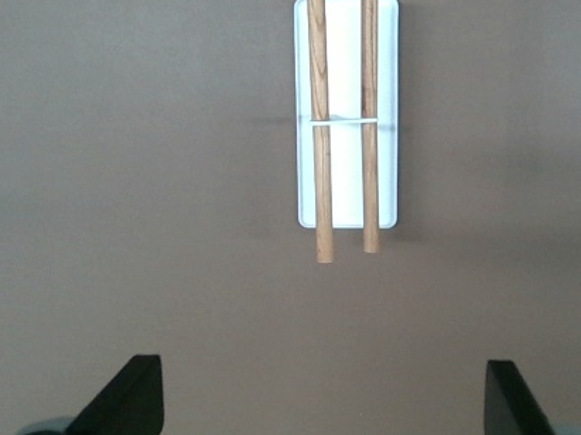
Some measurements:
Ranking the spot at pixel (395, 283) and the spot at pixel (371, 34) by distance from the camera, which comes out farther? It's the spot at pixel (395, 283).
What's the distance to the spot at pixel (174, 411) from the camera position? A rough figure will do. Its depth is about 68 cm.
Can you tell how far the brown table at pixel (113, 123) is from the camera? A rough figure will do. The depth is 62 cm.
